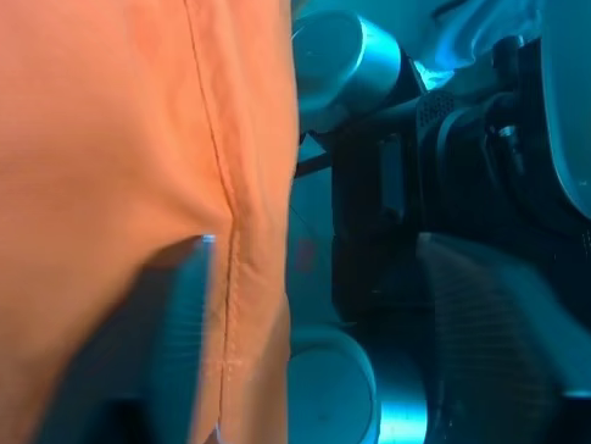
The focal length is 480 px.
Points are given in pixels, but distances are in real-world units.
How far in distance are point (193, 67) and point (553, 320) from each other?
8.3 cm

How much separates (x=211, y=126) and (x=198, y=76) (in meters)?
0.011

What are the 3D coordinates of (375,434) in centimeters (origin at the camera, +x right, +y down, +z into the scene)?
(4.2, 11.2, 25.6)

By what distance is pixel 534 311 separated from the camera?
0.241ft

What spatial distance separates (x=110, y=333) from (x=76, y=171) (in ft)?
0.109

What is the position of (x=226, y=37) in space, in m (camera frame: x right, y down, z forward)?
(-0.016, -0.041, 0.105)

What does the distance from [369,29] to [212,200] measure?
334 mm

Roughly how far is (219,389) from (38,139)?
0.064 meters

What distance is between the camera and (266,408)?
0.384ft

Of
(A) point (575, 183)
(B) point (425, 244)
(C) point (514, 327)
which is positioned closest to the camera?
(C) point (514, 327)

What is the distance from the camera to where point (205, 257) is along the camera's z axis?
9.1cm

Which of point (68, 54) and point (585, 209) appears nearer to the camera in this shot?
point (68, 54)

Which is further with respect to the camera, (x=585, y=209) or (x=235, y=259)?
(x=585, y=209)

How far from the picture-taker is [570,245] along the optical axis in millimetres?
167

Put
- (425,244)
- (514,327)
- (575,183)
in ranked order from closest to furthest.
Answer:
(514,327), (425,244), (575,183)

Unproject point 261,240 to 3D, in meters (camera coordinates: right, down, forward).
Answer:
(-0.008, 0.004, 0.111)

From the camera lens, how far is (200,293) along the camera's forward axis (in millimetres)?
84

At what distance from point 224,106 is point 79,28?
0.033 metres

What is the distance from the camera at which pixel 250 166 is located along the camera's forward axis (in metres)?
0.108

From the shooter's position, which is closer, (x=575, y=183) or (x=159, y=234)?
(x=159, y=234)

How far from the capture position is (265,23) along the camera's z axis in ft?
0.374

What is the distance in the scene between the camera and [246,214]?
10.9 centimetres

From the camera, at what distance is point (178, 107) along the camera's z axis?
3.99 inches
